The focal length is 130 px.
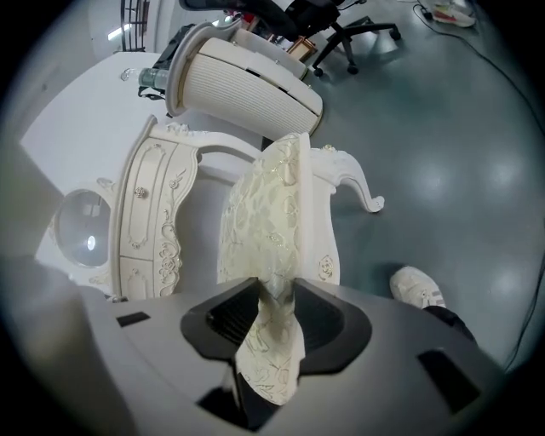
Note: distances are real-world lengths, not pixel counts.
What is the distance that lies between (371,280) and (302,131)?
2.638 ft

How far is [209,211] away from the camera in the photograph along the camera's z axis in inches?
30.13

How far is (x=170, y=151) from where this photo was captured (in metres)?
0.346

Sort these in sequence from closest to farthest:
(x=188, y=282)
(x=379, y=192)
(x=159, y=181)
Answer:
1. (x=159, y=181)
2. (x=379, y=192)
3. (x=188, y=282)

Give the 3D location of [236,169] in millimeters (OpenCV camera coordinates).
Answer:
(-288, -371, 900)

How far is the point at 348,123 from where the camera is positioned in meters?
0.498

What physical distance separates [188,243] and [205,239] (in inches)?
4.18

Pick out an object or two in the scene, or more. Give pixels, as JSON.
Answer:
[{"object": "stool", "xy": [264, 213]}]

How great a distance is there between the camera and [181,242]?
24.74 inches

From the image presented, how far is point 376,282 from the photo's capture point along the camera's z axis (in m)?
0.347

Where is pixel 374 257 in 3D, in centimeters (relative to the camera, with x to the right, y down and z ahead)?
(33.9, 13.2, 37.2)

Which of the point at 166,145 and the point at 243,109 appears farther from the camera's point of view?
the point at 243,109

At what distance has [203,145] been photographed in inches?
16.37

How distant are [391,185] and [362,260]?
28.3 centimetres

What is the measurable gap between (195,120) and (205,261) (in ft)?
3.313

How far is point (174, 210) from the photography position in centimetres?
35.3

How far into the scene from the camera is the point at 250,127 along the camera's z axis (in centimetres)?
63.6

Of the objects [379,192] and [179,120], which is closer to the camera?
[379,192]
